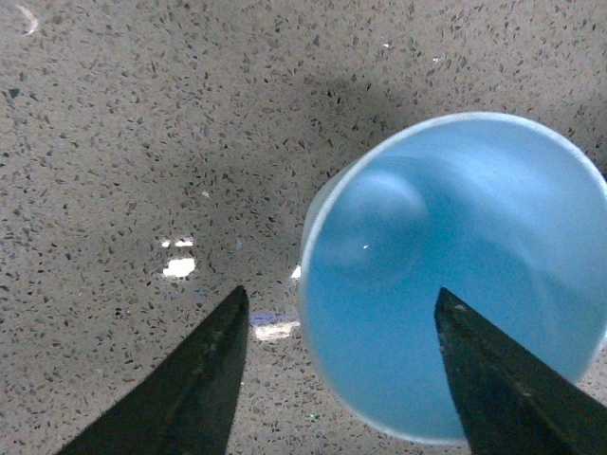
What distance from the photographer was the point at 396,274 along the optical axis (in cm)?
17.1

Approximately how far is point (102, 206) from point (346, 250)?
0.10 m

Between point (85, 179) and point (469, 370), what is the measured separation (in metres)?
0.15

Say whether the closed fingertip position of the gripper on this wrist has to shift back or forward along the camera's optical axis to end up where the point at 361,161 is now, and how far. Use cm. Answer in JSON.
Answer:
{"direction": "back", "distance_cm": 2.0}

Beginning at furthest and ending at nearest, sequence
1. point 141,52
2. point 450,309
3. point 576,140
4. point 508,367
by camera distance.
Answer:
point 576,140 → point 141,52 → point 450,309 → point 508,367

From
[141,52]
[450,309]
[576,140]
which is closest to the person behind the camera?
[450,309]

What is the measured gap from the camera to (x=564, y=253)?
0.10 meters

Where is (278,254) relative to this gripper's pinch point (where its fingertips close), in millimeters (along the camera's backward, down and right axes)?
(-65, -9, -21)

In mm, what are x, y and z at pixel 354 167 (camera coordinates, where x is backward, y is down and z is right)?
(-82, -14, 11)

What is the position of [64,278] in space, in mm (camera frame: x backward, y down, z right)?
(-154, 19, -98)

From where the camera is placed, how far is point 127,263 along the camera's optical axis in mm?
157

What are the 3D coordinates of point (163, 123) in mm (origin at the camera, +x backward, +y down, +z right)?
(-151, -44, -56)

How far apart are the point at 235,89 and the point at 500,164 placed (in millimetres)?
102

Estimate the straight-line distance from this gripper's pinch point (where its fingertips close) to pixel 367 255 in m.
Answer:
0.07

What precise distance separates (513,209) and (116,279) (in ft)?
0.50

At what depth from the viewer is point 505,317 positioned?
4.66 inches

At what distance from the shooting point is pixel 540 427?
0.208 ft

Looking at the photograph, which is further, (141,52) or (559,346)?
(141,52)

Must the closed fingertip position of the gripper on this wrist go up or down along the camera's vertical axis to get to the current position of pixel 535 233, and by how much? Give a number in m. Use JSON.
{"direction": "up", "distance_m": 0.018}

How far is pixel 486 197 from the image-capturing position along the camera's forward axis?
0.13m

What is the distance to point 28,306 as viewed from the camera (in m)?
0.15

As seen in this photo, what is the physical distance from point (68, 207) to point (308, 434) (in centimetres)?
14.9

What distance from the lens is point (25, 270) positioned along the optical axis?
151 mm

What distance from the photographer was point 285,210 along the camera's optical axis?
0.16m

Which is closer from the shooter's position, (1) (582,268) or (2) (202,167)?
(1) (582,268)

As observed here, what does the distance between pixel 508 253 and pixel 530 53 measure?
10.4 centimetres

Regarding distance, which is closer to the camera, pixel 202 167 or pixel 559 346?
pixel 559 346
